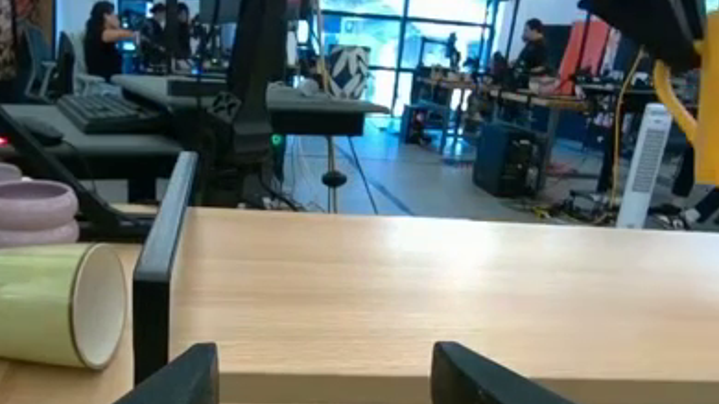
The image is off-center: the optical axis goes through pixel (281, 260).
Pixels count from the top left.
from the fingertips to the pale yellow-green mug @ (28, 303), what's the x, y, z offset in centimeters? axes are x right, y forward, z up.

(-18.6, 31.3, -1.2)

